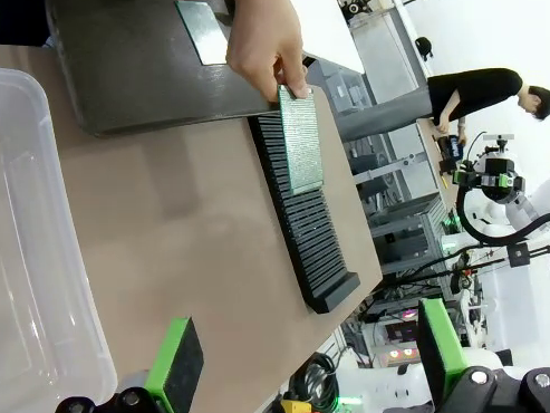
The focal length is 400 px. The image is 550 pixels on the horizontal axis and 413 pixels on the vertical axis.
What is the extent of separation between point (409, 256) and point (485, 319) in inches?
27.64

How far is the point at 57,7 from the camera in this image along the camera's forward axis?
16.58 inches

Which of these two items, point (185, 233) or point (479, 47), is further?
point (479, 47)

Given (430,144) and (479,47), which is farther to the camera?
(479,47)

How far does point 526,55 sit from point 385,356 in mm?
3254

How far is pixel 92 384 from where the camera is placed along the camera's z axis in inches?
13.08

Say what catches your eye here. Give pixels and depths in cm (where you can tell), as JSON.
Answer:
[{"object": "ribbed black rack", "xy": [307, 232], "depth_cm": 83.3}, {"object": "darker PCB", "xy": [204, 30], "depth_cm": 66.6}, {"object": "pale green PCB", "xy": [301, 143]}]

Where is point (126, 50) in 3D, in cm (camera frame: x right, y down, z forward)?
(-21.0, -21.6, 51.2)

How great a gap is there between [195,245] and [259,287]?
0.513ft

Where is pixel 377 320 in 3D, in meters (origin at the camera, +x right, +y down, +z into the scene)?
(0.782, 0.881, 2.951)

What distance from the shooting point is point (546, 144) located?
3473 millimetres

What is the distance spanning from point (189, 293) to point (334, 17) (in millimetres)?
1301

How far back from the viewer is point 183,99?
1.915ft

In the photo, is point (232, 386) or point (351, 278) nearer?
point (232, 386)

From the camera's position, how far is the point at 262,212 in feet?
2.503

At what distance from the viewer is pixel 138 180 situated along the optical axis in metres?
0.543

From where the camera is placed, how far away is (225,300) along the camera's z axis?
0.620 meters

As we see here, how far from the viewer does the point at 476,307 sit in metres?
2.477
